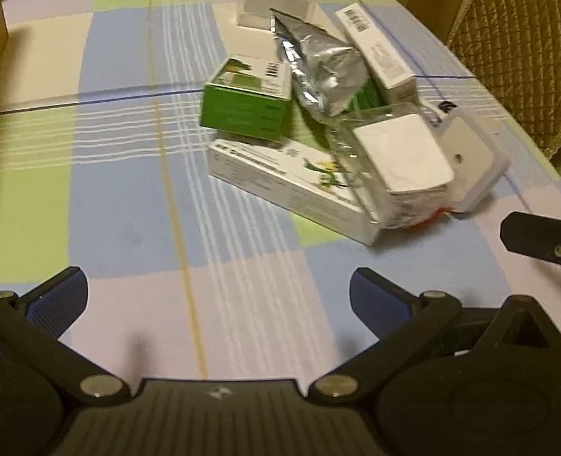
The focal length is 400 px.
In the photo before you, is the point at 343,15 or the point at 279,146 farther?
the point at 343,15

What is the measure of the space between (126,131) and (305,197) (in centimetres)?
14.9

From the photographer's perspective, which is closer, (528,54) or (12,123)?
(12,123)

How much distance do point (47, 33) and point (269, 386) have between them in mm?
445

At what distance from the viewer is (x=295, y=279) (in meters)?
0.243

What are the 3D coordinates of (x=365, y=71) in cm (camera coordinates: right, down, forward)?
(7.2, -12.3, 30.3)

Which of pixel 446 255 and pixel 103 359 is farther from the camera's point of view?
pixel 446 255

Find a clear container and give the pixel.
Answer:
(272, 1)

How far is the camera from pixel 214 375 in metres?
0.200

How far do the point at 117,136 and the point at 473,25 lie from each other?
886 mm

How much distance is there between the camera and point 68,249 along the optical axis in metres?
0.224

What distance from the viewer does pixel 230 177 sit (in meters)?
0.271

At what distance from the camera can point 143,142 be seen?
285 mm

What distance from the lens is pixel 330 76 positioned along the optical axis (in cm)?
31.4

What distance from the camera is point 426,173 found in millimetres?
236

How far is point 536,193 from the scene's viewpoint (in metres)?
0.332

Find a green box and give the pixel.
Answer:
(245, 97)

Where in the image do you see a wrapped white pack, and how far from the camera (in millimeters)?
(402, 156), 239 millimeters

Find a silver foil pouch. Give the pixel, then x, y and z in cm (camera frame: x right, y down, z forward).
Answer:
(322, 68), at (3.8, -13.3, 32.1)

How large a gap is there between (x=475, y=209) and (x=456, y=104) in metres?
0.148

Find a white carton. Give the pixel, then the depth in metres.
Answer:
(379,50), 0.297 metres

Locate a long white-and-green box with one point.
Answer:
(281, 181)

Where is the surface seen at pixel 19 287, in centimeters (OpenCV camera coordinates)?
(-15.2, 4.1, 20.2)
